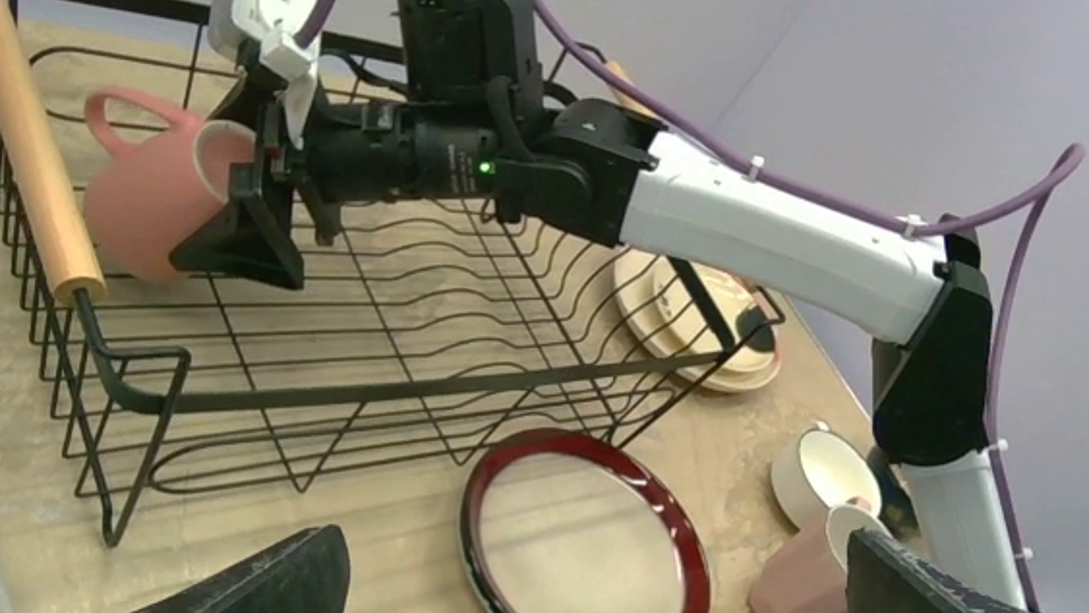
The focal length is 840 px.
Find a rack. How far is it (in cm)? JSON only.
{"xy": [451, 341], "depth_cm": 69.4}
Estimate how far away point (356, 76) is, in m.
0.704
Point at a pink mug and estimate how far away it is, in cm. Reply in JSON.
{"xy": [155, 196], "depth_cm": 48.2}
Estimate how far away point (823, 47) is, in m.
1.084
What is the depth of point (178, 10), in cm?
53.2
